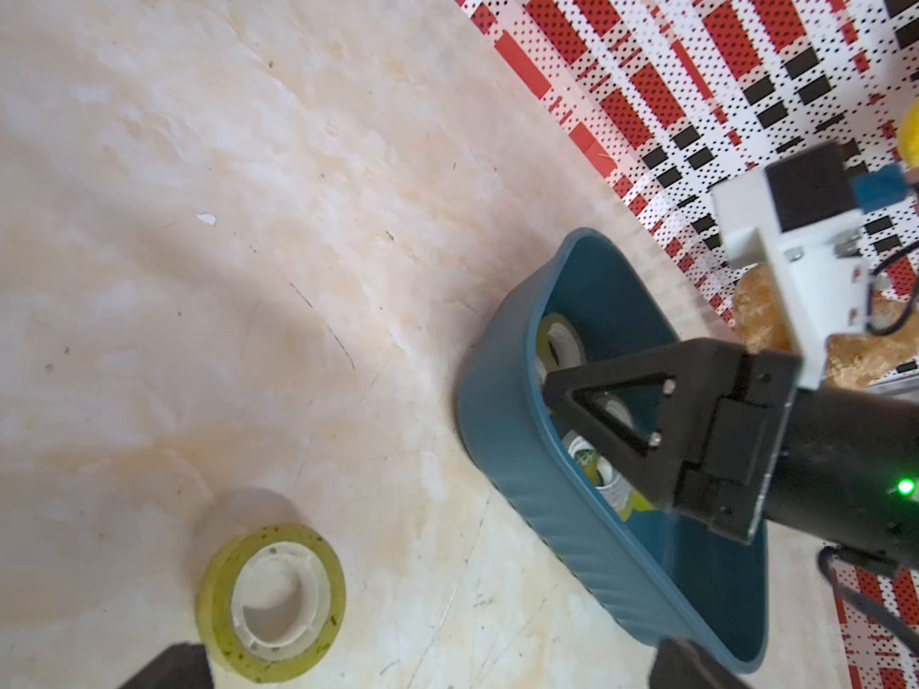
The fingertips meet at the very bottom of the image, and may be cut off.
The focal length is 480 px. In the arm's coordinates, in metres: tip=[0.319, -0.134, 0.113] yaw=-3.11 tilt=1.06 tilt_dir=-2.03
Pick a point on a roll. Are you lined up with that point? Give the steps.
Roll: pixel (272, 602)
Spot straight below the gripper: (257, 650)
Error right in the picture ≈ 0.010 m
Error up in the picture ≈ 0.014 m
Picture right, in the arm's axes = (cos(yaw), sin(yaw)) = (cos(-3.11), sin(-3.11)) = (-1.000, -0.032)
Picture up, in the arm's axes = (-sin(yaw), cos(yaw)) = (0.032, -1.000)
Move = error right × picture right + error up × picture up = 0.010 × (-1.000, -0.032) + 0.014 × (0.032, -1.000) = (-0.010, -0.014) m
New position = tip + move = (0.319, -0.134) + (-0.010, -0.014) = (0.309, -0.148) m
Distance to move = √((-0.010)² + (-0.014)²) = 0.017 m
Lined up (within 0.02 m)? 0.017 < 0.02, so yes
